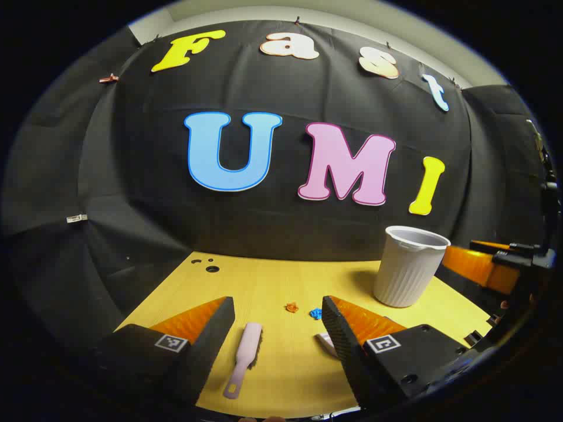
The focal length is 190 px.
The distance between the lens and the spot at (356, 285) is 592 millimetres.
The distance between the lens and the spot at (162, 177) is 590 millimetres.
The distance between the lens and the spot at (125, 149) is 534 millimetres.
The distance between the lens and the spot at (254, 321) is 409 millimetres.
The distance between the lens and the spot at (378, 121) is 520 millimetres.
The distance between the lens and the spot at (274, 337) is 357 millimetres.
